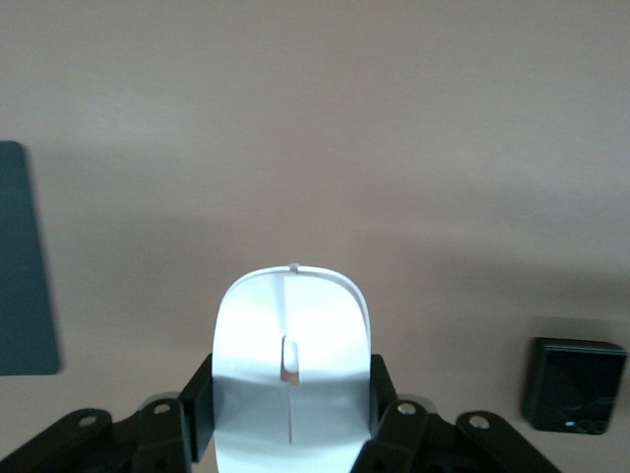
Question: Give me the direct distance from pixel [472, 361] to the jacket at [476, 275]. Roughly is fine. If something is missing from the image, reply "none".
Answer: none

Question: Distance from the white mouse at [292, 326] to pixel [67, 48]? Roughly is fine. If something is missing from the image, reply "none".
Answer: It comes to 0.31 m.

Question: How far away does pixel [510, 232] sit from the point where this was shot? Roughly is fine.
Answer: Roughly 0.32 m.

